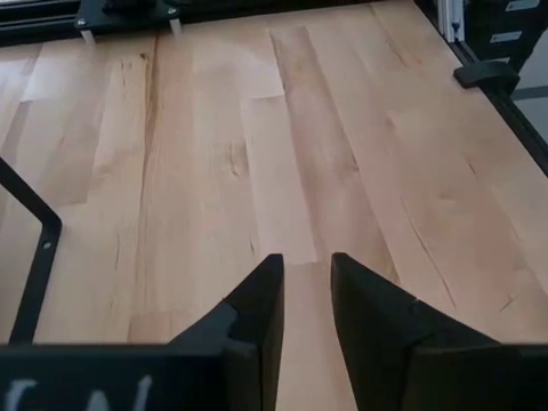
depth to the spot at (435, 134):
33.6 centimetres.
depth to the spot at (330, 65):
40.5 centimetres.
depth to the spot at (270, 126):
35.2 centimetres.
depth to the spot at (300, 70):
40.3 centimetres.
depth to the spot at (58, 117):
37.6 centimetres.
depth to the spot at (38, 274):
27.0 centimetres.
